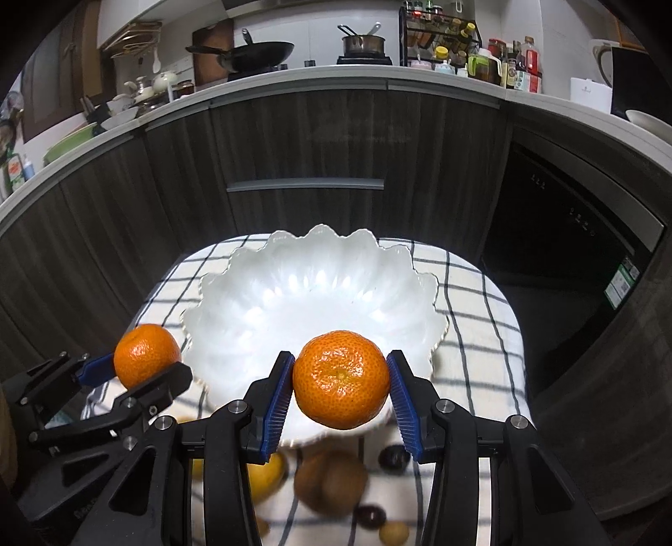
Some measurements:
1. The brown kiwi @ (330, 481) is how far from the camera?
Maybe 15.7 cm.
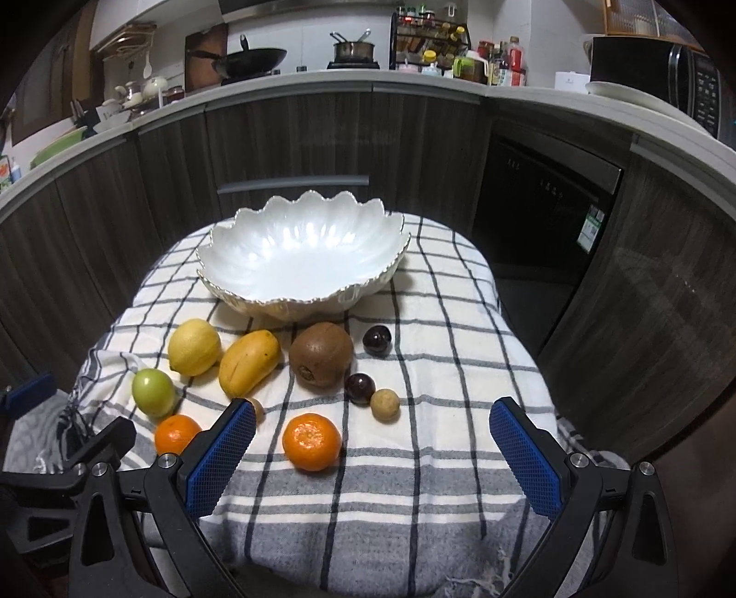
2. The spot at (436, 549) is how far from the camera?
Maybe 15.5 cm.
